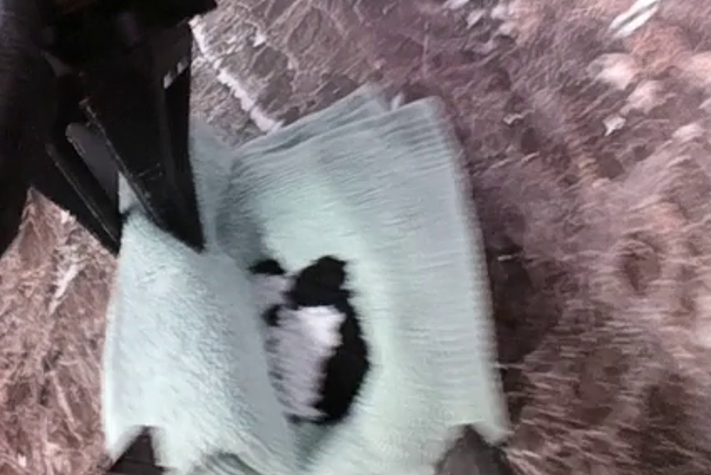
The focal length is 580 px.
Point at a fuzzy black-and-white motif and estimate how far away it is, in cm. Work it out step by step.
Location: (317, 354)
Edge pixels: (267, 346), (361, 329)
Size in the image = √((361 − 267)² + (346 − 329)²) = 96 px
Real size ≈ 2.8 cm
Depth = focal length × real size / size in the image = 580 × 2.8 / 96 = 16.9 cm
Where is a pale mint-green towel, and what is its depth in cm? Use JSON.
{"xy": [359, 183], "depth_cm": 18.5}
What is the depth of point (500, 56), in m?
0.203
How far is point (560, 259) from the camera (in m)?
0.155
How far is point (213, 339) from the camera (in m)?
0.141
